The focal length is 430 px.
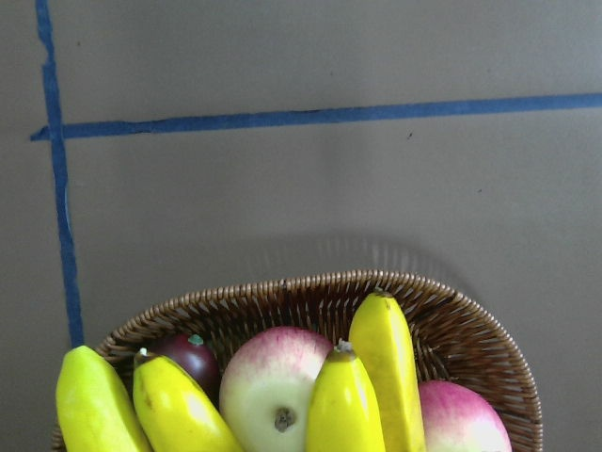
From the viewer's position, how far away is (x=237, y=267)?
12.13 inches

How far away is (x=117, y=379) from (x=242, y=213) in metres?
0.129

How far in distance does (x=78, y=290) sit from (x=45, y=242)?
4.0cm

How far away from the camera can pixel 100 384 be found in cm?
22.5

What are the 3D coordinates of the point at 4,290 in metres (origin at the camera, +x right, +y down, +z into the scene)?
(-0.207, 0.046, 0.302)

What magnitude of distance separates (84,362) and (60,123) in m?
0.162

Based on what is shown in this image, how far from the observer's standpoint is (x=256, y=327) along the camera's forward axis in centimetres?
30.0

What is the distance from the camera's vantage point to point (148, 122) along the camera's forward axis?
29.8cm

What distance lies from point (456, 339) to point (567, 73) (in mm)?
204

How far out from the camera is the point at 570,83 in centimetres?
31.0

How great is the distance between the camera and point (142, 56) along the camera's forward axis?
0.294 m

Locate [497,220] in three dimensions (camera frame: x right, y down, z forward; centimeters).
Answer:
(14.1, -0.3, 31.5)

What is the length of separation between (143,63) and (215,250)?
0.136 metres

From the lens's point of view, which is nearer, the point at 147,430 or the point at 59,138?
the point at 147,430

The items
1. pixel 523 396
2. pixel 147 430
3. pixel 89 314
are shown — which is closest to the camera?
pixel 147 430

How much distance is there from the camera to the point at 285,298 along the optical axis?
0.907 feet

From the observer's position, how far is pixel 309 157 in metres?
0.305

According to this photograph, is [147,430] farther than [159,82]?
No

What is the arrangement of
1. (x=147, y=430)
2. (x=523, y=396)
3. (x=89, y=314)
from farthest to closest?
(x=89, y=314) → (x=523, y=396) → (x=147, y=430)

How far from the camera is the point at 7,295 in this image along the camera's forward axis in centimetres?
30.2

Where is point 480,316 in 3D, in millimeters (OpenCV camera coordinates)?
(112, 58, 274)

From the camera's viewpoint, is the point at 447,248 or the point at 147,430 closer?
the point at 147,430

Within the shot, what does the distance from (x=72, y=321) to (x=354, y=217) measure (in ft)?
0.694
